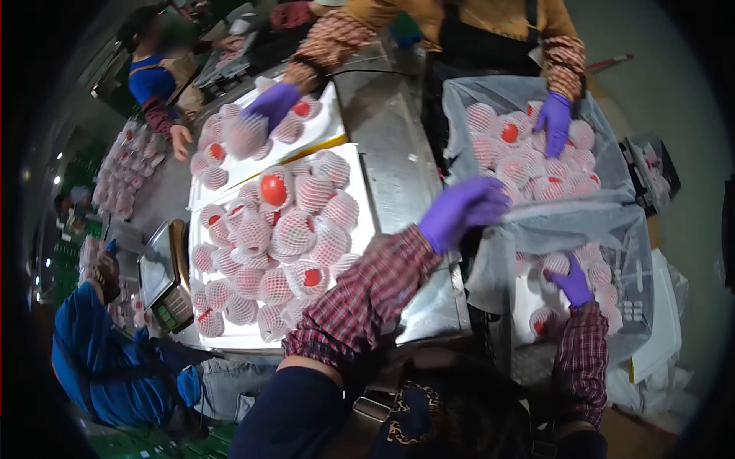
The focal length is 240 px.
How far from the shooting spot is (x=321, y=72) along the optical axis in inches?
16.08

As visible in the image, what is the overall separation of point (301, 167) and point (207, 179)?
400 millimetres

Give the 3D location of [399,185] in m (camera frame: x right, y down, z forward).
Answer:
(0.041, -0.120, 0.575)

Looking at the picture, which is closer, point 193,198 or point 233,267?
point 233,267

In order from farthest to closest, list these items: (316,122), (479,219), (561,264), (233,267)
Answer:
(316,122), (233,267), (561,264), (479,219)

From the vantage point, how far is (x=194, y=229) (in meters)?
0.592

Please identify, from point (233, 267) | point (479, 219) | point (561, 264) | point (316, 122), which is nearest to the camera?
point (479, 219)

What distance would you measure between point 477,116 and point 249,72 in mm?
1114

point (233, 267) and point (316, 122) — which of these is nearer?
point (233, 267)

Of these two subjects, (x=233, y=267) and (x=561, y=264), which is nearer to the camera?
(x=561, y=264)

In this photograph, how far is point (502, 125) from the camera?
47.9 cm

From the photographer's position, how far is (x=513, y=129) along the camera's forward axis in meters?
0.481

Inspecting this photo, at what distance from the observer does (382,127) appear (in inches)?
25.03

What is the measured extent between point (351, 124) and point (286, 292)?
0.504 m

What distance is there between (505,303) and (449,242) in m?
0.172

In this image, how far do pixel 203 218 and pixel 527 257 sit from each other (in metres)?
0.939

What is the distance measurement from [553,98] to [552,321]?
0.571 m

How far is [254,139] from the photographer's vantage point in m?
0.374

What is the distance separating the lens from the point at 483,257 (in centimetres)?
39.8

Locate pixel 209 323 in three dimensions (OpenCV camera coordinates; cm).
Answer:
(-47.6, 24.5, 48.2)

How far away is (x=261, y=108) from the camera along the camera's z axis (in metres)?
0.355

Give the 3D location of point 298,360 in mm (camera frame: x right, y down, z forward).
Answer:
(-96, 144, 227)

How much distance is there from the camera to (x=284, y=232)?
1.403 feet
